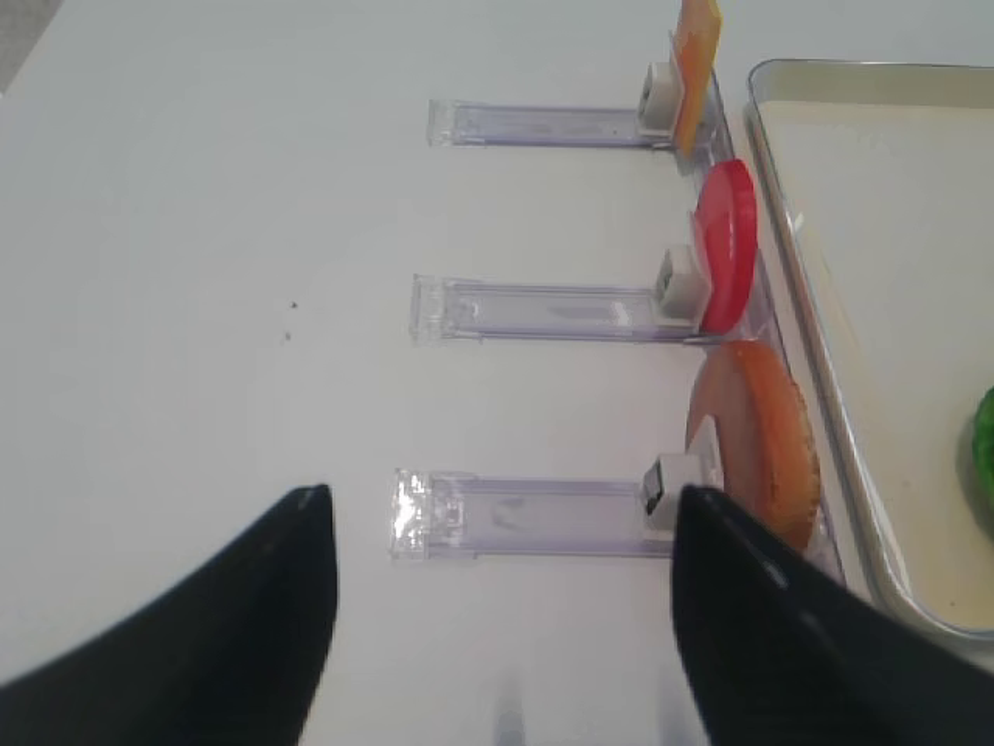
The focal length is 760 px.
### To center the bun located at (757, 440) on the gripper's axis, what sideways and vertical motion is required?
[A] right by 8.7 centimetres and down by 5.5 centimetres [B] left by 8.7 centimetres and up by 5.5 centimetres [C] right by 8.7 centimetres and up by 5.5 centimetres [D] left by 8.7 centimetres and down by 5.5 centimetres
[A]

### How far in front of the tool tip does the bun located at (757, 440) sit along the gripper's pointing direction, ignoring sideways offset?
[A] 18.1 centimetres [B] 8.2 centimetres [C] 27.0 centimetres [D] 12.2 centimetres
[D]

